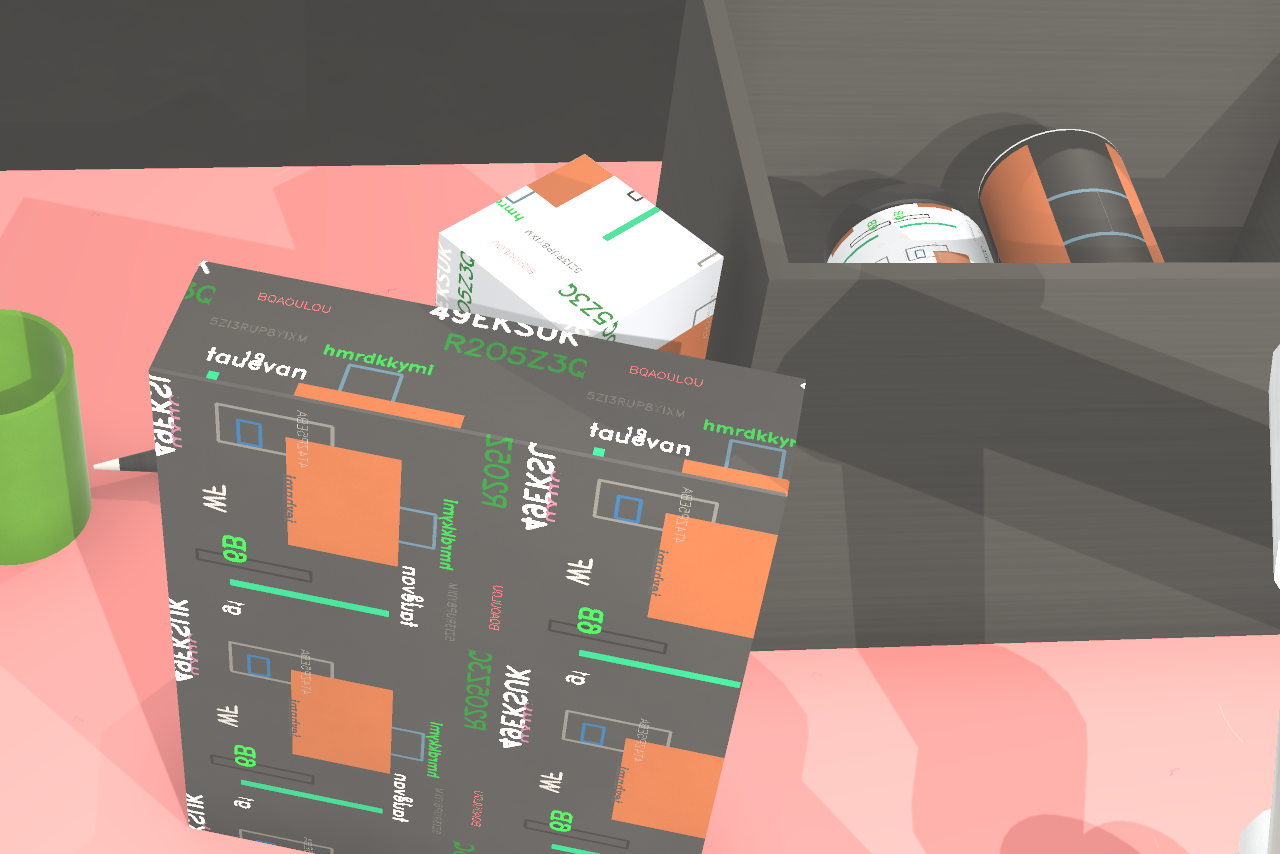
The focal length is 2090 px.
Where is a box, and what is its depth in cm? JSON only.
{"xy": [455, 572], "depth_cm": 67.9}
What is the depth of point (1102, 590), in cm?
90.7
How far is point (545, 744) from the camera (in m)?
0.738
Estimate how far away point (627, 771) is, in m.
0.742
